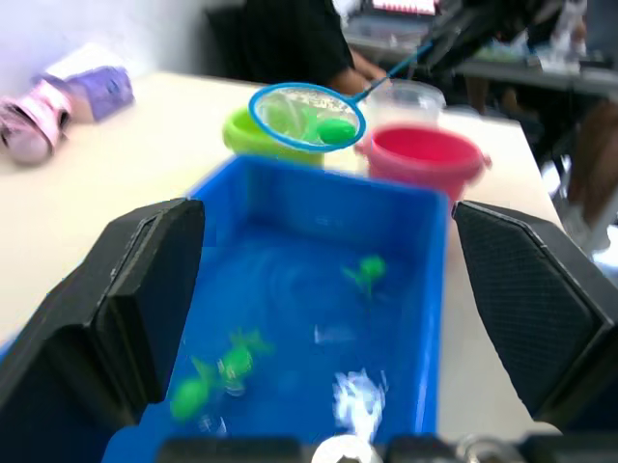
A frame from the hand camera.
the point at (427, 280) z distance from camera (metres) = 0.227
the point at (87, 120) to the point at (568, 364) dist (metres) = 0.711
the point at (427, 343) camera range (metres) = 0.194
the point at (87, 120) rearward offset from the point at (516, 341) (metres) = 0.540
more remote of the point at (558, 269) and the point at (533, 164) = point at (533, 164)
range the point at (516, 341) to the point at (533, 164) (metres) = 0.567
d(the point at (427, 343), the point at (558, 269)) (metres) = 0.142
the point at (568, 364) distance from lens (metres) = 0.061
